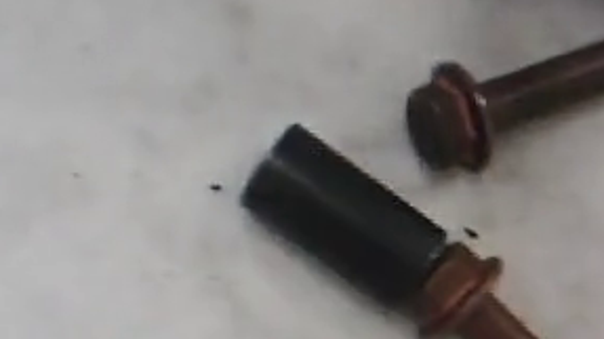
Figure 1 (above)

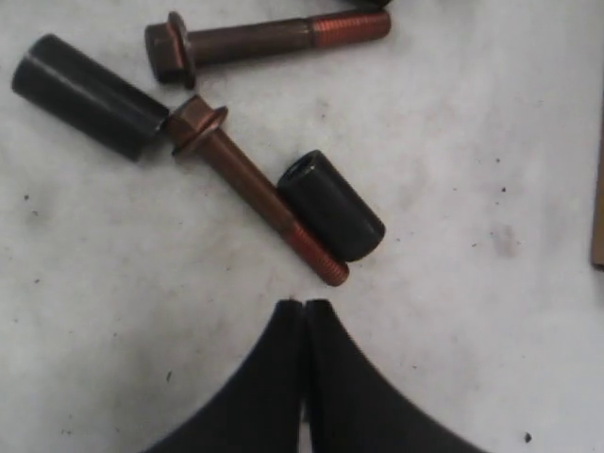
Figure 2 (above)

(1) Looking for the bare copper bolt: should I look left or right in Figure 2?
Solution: left
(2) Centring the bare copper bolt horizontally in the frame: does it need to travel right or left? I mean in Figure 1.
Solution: left
